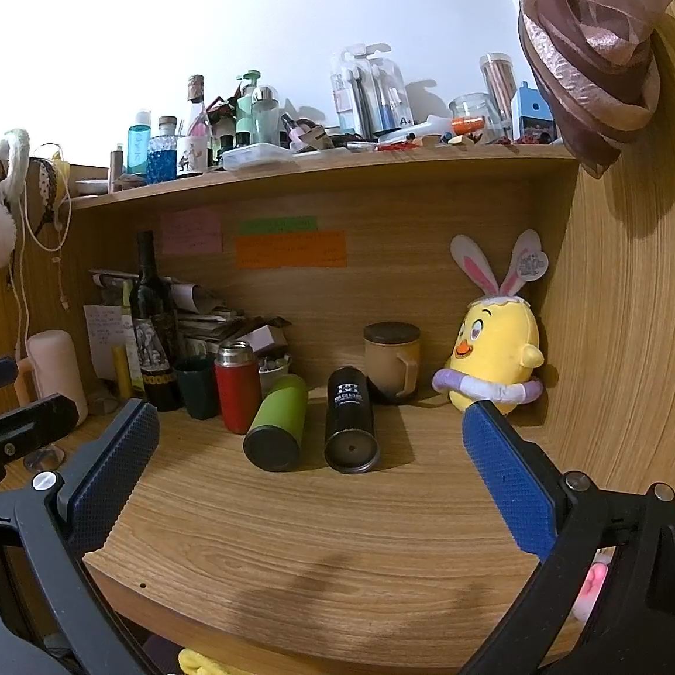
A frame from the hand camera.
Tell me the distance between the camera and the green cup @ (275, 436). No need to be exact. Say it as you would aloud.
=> Three hundred eighty-nine millimetres.
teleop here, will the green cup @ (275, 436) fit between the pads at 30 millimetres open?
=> No.
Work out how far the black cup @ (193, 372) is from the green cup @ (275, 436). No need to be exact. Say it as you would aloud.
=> One hundred seventy-seven millimetres.
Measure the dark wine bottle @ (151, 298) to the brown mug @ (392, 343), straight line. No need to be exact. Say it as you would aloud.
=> Three hundred seventy-four millimetres.
